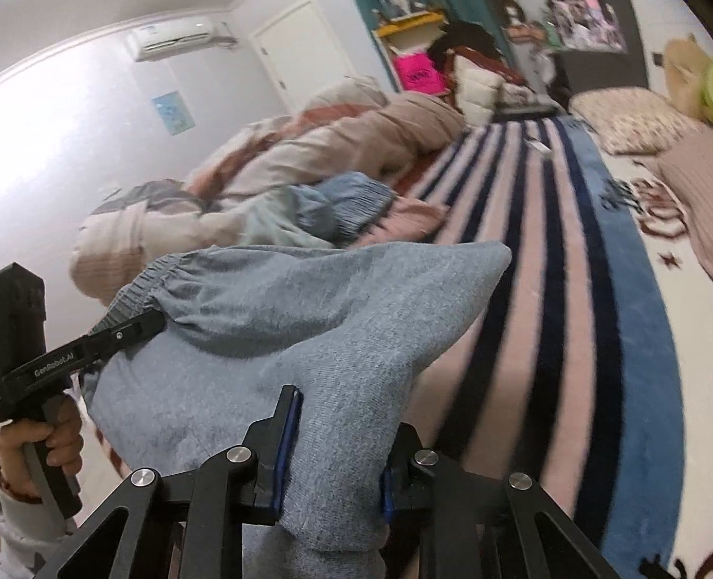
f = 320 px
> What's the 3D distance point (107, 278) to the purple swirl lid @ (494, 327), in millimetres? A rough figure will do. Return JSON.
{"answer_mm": null}
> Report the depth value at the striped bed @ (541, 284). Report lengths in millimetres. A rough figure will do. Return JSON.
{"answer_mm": 328}
